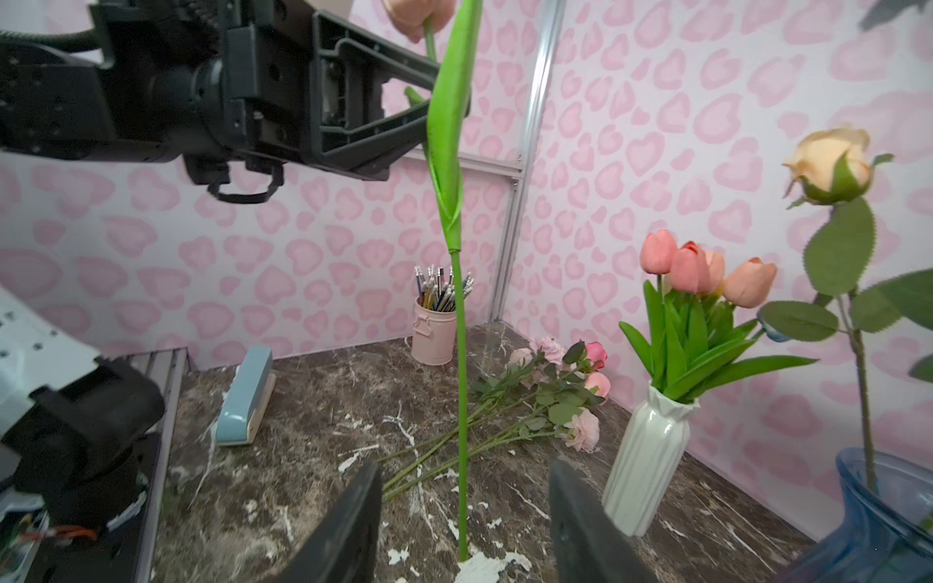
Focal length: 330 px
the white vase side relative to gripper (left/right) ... Right
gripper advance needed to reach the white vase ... 20 centimeters
